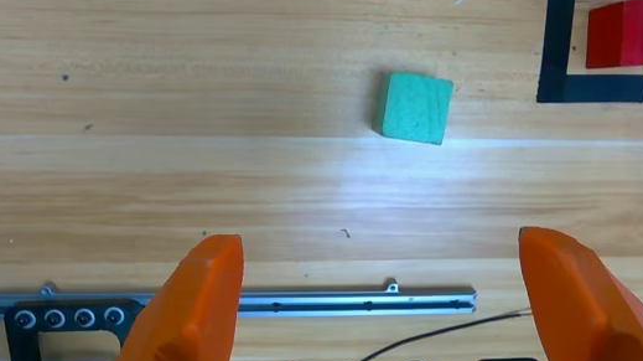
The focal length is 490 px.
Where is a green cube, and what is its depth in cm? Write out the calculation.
Location: (415, 101)
Edges: (408, 139), (418, 76)
Size in pixels = √((418 - 408)² + (139 - 76)²) = 64 px
Physical size ≈ 3.9 cm
Distance = focal length × physical size / size in pixels = 490 × 3.9 / 64 = 29.9 cm
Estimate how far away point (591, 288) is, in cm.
10.5
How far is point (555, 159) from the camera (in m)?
0.36
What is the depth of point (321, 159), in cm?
34.9
